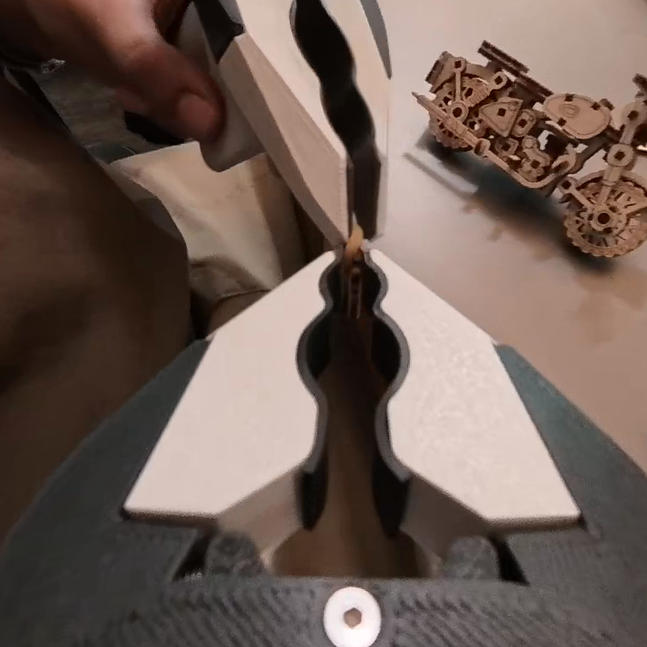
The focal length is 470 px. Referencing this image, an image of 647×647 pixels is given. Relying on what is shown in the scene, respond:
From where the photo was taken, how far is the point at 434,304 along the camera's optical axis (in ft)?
0.343

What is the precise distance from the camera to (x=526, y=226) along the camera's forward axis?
21.6cm

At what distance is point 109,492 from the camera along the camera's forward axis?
0.070 metres

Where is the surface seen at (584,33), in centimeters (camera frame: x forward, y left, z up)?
(26.9, -16.2, 18.0)

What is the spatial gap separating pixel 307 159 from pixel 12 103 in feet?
0.552

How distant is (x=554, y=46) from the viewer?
0.265 m

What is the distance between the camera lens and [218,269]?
0.289 meters

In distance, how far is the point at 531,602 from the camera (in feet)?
0.171

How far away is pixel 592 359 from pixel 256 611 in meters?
0.180

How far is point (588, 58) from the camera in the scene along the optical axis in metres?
0.259

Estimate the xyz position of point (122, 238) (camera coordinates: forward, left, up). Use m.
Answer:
(0.215, 0.088, 0.039)

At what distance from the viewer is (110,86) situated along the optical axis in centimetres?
20.7

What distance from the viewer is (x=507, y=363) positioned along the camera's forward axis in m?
0.088

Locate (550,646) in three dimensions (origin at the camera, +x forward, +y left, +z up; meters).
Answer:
(0.049, -0.023, -0.033)
